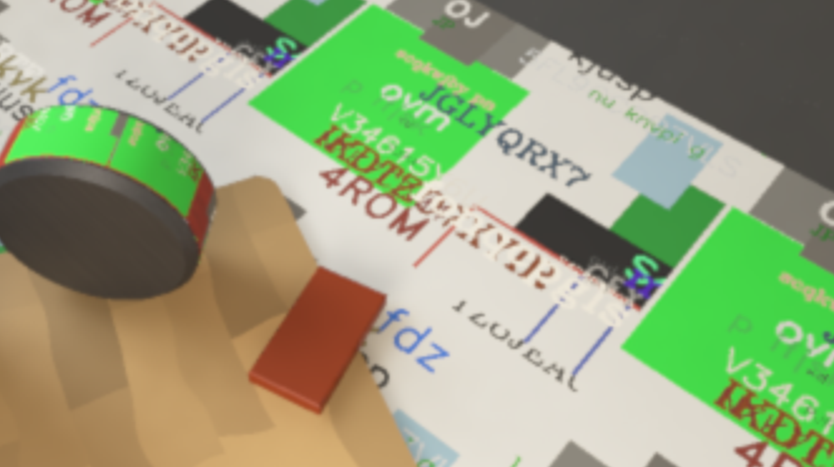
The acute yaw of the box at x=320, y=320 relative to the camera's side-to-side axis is 65 degrees.
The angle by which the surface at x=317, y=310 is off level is 0 degrees.
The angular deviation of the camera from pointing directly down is 37 degrees.
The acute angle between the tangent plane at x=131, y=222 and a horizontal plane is 90 degrees.
